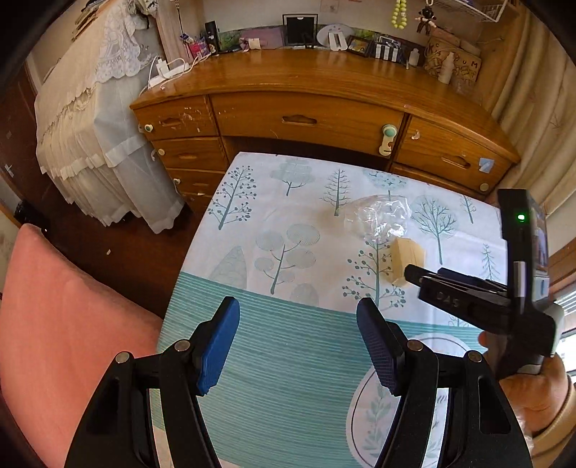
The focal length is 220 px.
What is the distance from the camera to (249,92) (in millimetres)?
406

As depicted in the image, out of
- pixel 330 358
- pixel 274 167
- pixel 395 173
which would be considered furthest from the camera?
pixel 395 173

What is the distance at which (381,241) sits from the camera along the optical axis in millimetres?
283

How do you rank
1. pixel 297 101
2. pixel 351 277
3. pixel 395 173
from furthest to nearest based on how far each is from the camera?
pixel 395 173 → pixel 297 101 → pixel 351 277

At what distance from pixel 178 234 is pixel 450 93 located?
1.323 metres

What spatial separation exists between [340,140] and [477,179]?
0.377 m

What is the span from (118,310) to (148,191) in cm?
63.7

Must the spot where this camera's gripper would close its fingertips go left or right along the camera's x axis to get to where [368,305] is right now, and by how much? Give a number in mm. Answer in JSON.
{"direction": "right", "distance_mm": 36}

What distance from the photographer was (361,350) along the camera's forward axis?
0.731 feet

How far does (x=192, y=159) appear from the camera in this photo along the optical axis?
0.651 meters

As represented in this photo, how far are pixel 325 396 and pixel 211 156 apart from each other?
687 millimetres

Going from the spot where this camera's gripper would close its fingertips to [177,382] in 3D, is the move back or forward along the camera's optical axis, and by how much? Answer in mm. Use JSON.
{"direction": "back", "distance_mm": 78}

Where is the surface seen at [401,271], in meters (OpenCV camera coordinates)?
(0.122, 0.028, 0.239)

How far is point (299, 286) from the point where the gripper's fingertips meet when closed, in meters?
0.130

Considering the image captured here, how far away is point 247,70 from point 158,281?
3.265 ft

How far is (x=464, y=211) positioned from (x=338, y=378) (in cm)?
33.8

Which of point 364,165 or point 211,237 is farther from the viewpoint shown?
point 364,165

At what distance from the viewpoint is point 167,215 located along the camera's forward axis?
99.6 centimetres

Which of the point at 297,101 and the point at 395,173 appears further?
the point at 395,173

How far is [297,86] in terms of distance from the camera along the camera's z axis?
38.1 cm

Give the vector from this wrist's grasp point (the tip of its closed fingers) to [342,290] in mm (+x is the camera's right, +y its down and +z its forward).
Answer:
(55, 16, 125)

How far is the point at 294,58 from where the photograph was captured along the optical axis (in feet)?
1.623

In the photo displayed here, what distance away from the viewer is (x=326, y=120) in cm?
43.4

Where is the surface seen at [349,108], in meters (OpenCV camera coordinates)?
(0.111, -0.292, 0.388)

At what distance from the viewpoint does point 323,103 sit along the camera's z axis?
39.5 cm

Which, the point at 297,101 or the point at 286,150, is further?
the point at 286,150

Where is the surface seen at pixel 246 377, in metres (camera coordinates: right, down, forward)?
(-0.056, 0.145, 0.213)
